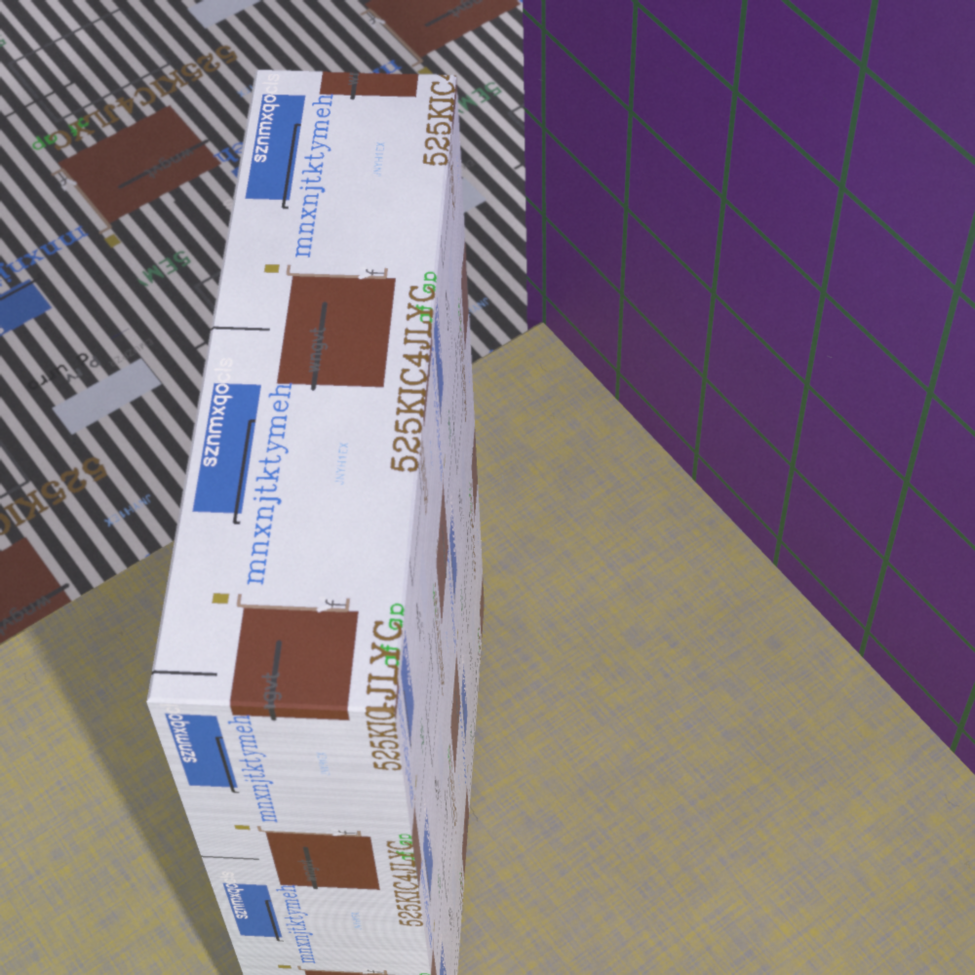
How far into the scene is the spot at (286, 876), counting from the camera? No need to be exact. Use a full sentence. The camera's distance to the spot at (286, 876) comes out to 54 centimeters.
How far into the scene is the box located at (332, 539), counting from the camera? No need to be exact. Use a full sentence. The camera's distance to the box located at (332, 539) comes out to 48 centimeters.
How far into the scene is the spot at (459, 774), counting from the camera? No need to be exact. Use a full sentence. The camera's distance to the spot at (459, 774) comes out to 70 centimeters.
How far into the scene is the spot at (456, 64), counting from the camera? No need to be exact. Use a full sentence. The camera's distance to the spot at (456, 64) comes out to 218 centimeters.
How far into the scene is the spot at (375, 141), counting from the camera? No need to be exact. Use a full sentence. The camera's distance to the spot at (375, 141) comes out to 55 centimeters.
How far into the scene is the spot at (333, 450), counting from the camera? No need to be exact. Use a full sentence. The camera's distance to the spot at (333, 450) comes out to 50 centimeters.
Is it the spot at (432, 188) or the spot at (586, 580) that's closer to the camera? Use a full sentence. Between the spot at (432, 188) and the spot at (586, 580), the one more in the foreground is the spot at (432, 188).
